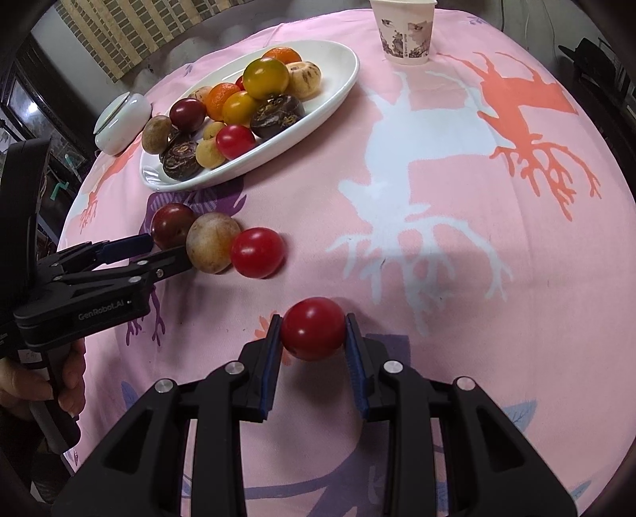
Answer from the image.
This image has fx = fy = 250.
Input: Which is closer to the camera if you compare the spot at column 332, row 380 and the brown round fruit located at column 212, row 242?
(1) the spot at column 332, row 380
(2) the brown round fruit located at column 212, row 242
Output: (1)
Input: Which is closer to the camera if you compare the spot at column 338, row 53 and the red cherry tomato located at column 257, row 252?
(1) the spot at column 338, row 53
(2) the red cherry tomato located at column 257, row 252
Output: (2)
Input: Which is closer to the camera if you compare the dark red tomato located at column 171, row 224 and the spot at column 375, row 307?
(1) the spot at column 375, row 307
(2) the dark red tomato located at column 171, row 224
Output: (1)
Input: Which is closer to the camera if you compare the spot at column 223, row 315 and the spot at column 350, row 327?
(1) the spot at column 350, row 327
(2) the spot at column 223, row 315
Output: (1)
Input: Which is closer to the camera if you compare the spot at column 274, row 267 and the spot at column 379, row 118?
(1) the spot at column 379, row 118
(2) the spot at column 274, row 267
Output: (2)
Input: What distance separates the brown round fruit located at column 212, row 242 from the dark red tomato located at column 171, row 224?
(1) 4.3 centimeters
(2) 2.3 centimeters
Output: (1)
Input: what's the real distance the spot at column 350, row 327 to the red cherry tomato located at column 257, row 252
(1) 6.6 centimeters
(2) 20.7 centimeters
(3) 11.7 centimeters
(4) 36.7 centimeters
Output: (1)
